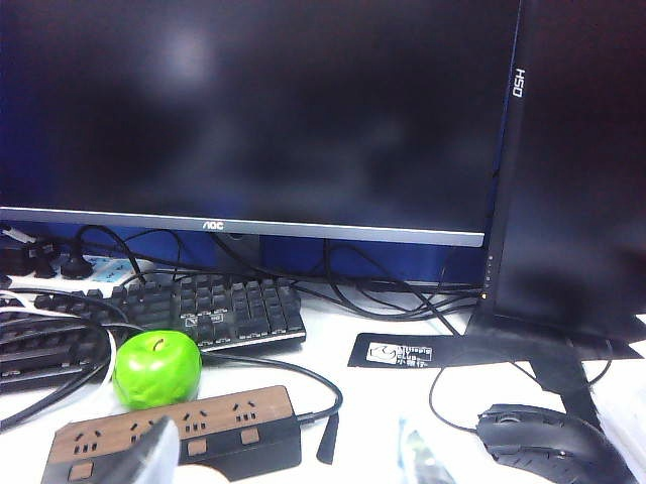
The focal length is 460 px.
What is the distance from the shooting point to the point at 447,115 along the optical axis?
1.589ft

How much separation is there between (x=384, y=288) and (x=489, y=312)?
0.154 m

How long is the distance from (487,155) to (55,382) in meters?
0.504

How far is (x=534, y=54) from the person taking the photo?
0.444 metres

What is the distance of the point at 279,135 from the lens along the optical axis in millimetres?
502

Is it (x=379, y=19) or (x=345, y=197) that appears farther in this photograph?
(x=345, y=197)

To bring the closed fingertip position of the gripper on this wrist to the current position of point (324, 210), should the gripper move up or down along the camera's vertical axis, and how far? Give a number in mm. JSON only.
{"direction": "up", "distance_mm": 72}

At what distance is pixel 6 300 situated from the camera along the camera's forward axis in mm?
549

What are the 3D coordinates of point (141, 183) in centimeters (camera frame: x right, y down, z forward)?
(-21.5, -6.6, 53.0)

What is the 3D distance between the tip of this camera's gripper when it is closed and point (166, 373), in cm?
35.7

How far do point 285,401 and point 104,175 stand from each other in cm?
32.9

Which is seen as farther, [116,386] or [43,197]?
[43,197]

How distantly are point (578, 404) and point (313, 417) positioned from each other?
267 mm

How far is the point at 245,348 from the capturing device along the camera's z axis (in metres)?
0.518

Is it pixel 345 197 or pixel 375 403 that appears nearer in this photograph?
pixel 375 403

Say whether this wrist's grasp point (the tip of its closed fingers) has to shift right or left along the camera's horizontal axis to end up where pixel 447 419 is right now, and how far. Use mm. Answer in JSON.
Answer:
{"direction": "right", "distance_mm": 125}

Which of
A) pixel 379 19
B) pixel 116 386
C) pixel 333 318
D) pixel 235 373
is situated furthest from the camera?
pixel 333 318

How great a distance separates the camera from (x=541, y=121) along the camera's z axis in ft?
1.526

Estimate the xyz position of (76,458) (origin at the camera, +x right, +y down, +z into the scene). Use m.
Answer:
(-0.196, 0.169, 0.357)

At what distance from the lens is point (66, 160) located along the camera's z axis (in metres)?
0.527

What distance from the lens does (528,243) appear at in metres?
0.517

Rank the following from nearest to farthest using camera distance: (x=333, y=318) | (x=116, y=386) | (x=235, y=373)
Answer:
(x=116, y=386) < (x=235, y=373) < (x=333, y=318)

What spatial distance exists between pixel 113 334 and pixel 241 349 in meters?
0.135

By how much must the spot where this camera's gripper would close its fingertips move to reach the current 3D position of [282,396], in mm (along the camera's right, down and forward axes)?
(-35, 109, 335)

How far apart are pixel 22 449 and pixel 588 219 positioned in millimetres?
587

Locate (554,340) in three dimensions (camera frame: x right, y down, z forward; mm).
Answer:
(273, 121, 558)

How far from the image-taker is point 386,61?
18.47 inches
